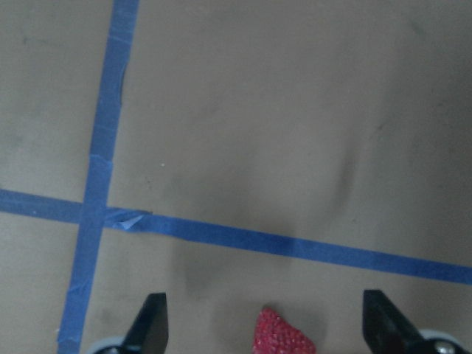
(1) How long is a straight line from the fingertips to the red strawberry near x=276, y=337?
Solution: about 16 millimeters
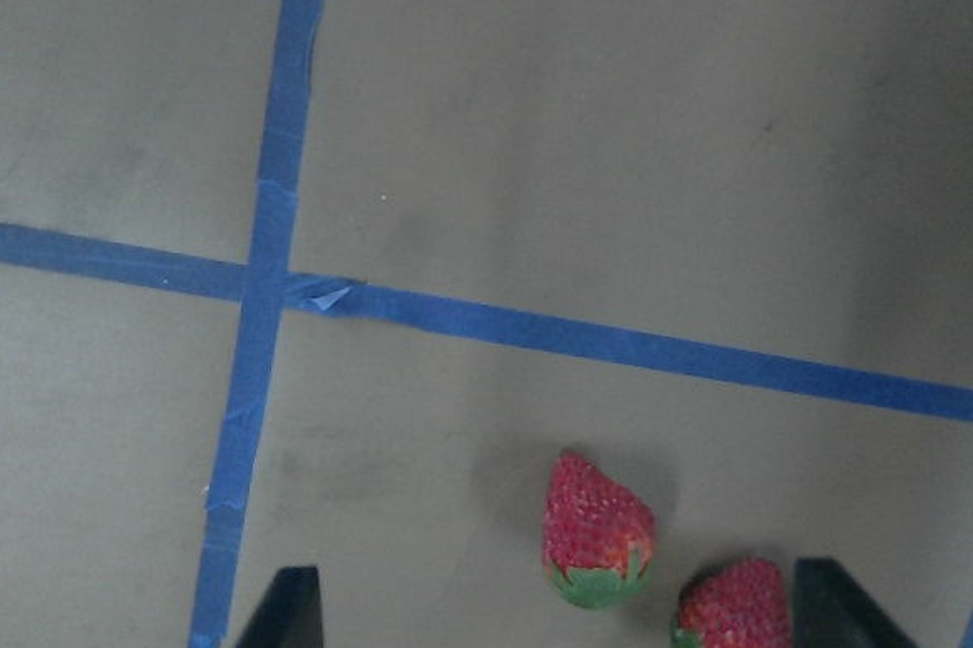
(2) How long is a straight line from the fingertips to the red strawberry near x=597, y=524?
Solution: about 37 millimeters
